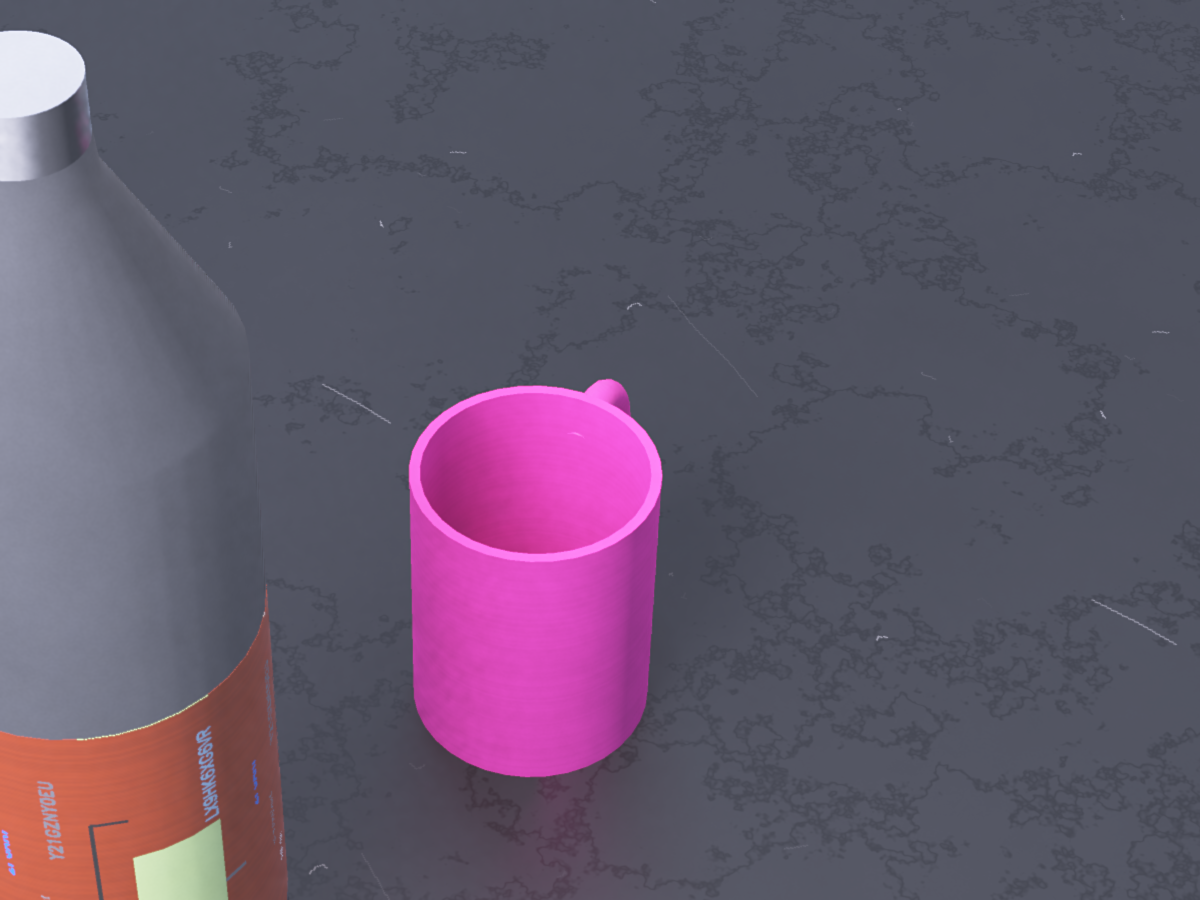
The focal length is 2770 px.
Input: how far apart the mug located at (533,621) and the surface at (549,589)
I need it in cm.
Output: 1.4 cm
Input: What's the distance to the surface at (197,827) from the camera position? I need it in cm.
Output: 67.5 cm
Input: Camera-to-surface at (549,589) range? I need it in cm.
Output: 77.8 cm
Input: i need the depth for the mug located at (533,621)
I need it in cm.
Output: 78.6 cm
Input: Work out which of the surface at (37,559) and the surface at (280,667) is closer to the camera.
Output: the surface at (37,559)
